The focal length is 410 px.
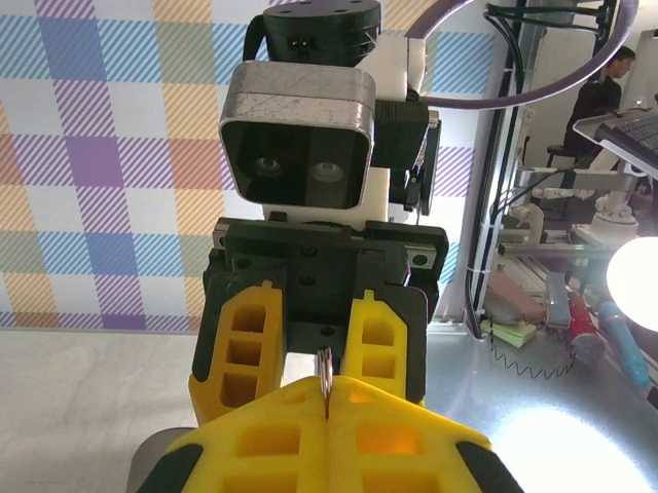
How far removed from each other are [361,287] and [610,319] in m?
0.85

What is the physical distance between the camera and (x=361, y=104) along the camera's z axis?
4.30 inches

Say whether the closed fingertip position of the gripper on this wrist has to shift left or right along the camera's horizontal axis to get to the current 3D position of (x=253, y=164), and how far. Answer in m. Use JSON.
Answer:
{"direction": "left", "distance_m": 0.023}

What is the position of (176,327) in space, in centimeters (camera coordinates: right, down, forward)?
(-30.2, 16.3, 82.6)

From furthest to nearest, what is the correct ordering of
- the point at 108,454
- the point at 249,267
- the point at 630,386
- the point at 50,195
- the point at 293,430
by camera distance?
the point at 50,195 > the point at 630,386 > the point at 108,454 > the point at 249,267 > the point at 293,430

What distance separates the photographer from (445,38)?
24.50 inches

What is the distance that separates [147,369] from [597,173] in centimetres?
81.7

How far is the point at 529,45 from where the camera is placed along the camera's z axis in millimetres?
593

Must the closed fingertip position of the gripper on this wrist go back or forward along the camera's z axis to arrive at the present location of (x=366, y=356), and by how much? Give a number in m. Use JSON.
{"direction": "forward", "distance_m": 0.036}

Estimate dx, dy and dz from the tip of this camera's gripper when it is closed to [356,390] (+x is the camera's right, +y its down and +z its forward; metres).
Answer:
(0.006, -0.006, -0.010)

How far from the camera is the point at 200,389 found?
0.12 meters

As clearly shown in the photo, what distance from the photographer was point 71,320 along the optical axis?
2.691 ft

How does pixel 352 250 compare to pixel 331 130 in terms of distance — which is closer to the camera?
pixel 331 130

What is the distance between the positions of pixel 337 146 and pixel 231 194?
0.63 m

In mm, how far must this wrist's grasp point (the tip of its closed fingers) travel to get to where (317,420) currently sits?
22

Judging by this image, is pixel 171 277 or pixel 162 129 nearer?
pixel 162 129

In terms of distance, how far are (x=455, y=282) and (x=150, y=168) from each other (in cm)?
60.3

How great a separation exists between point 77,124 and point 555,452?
87.3 centimetres

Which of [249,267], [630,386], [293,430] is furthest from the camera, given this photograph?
[630,386]

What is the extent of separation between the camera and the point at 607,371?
2.211 ft

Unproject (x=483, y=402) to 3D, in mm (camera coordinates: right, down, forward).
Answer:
(241, 232, 602)

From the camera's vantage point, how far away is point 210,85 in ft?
2.13

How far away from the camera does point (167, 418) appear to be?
1.823ft

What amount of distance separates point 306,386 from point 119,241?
0.77 m

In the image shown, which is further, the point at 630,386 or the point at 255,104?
the point at 630,386

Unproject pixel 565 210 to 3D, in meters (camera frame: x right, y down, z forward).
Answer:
(0.710, -0.111, 1.172)

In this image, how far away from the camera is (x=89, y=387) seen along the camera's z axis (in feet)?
1.98
